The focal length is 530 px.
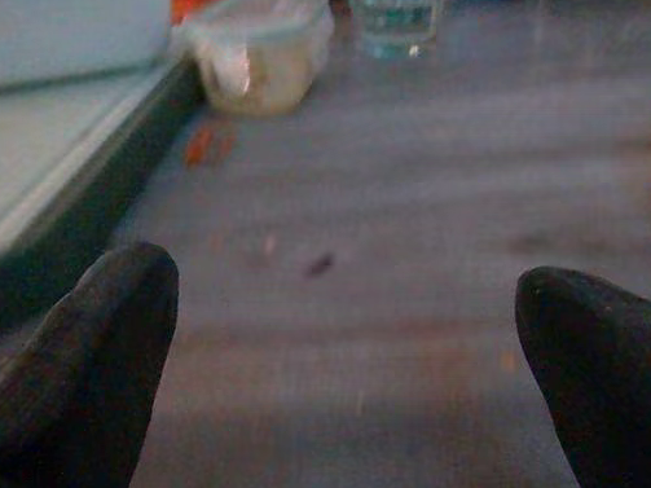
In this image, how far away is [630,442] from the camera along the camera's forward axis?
6.8 cm

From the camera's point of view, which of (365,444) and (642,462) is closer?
(642,462)

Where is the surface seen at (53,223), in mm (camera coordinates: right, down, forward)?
(-81, -6, 154)

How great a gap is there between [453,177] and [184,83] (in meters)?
0.149

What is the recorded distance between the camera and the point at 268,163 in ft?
0.755

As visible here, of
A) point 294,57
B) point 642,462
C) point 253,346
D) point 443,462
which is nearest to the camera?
point 642,462

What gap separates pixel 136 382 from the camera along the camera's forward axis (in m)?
0.078

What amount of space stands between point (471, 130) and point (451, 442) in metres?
0.168

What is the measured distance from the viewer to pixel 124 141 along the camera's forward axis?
20.4cm

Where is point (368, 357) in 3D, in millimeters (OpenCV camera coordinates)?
(11, 29, 134)

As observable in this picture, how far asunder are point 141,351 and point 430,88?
10.24 inches

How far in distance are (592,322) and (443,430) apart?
50mm

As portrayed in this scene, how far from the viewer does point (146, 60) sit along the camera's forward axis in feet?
0.849

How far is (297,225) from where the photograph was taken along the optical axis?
18.7 centimetres

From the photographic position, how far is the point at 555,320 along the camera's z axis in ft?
0.288

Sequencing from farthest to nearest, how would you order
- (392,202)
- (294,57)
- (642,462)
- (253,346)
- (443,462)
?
(294,57) > (392,202) > (253,346) > (443,462) > (642,462)

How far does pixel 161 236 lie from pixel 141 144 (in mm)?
56

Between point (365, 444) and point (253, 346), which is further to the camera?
point (253, 346)

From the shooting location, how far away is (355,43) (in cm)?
37.6

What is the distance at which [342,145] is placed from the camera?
9.50 inches

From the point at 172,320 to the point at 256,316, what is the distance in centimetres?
5.1

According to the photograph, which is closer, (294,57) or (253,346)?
(253,346)

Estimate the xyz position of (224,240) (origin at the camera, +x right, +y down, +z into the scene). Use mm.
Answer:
(-35, -1, 181)
